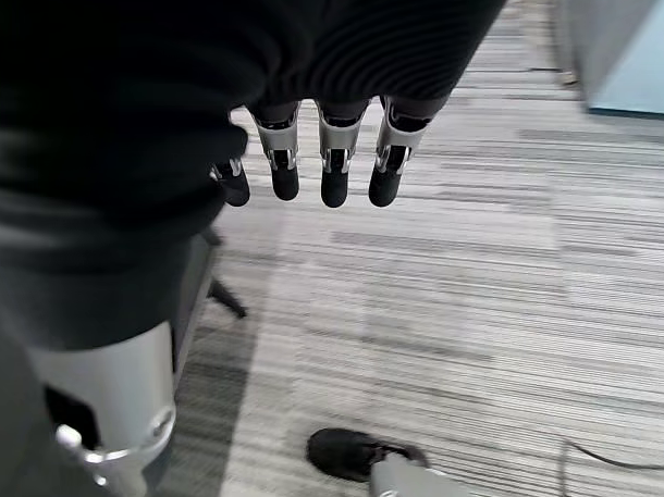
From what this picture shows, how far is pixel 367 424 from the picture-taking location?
56.3 centimetres

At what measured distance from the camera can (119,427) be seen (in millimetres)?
72

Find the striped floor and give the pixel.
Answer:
(469, 293)

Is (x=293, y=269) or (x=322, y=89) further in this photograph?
(x=293, y=269)

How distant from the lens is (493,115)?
2.865ft

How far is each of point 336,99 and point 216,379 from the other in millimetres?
633

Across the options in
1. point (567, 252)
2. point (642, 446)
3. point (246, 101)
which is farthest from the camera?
point (567, 252)

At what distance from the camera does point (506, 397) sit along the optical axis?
0.572 meters

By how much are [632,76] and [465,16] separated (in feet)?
3.057

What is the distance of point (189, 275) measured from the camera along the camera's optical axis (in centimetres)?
40.6

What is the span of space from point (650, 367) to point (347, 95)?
74.6 centimetres

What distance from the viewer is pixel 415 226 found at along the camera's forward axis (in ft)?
2.425

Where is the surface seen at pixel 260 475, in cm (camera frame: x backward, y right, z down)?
(-54.3, -11.6, 36.9)

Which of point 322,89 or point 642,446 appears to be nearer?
point 322,89

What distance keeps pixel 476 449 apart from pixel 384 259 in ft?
1.156

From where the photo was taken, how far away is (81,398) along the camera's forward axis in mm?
65

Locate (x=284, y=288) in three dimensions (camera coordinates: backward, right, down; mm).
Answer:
(-689, -96, 81)

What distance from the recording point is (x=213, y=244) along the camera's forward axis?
453 mm
